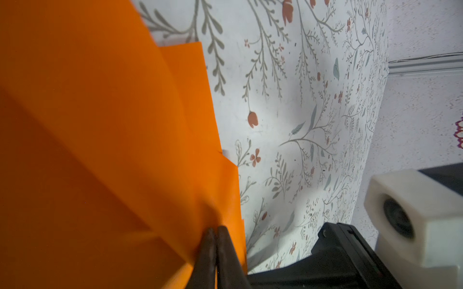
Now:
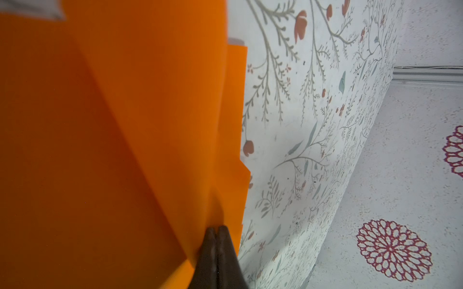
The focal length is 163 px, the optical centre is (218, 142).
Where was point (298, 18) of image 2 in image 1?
[284, 4]
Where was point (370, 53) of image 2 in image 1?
[359, 43]
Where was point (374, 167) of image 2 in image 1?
[386, 162]
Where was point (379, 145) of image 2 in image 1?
[387, 139]
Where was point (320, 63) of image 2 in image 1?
[310, 46]
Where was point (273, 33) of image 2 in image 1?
[264, 14]
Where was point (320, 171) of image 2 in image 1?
[328, 160]
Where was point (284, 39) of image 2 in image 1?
[274, 20]
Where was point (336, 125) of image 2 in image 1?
[337, 112]
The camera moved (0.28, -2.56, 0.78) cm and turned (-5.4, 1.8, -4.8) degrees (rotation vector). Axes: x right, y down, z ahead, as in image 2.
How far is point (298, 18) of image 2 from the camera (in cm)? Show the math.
Match in image 1: (284, 4)
Lens distortion: small, but non-square pixels can throw off triangulation
Estimated depth ≈ 9.1 cm
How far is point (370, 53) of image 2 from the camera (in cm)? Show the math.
Match in image 1: (359, 43)
Lens distortion: small, but non-square pixels can throw off triangulation
Estimated depth ≈ 22.1 cm
